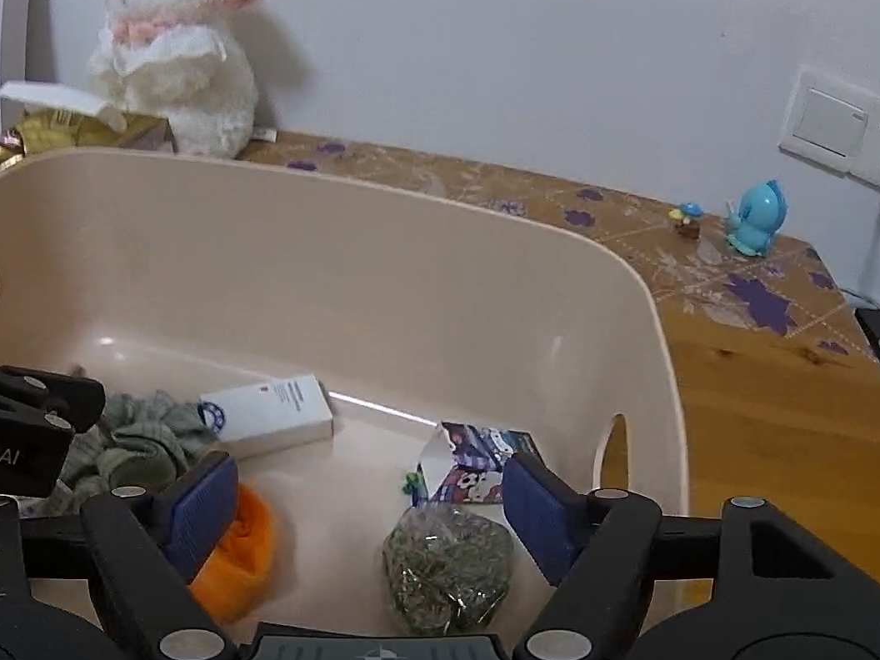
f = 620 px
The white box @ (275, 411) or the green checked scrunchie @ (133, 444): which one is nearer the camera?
The green checked scrunchie
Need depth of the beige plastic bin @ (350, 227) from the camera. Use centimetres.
26.9 centimetres
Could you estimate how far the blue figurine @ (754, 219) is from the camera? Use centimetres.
47.7 centimetres
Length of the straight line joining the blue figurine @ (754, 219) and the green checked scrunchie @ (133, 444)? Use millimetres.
514 millimetres
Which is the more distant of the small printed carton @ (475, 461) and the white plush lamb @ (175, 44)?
The white plush lamb
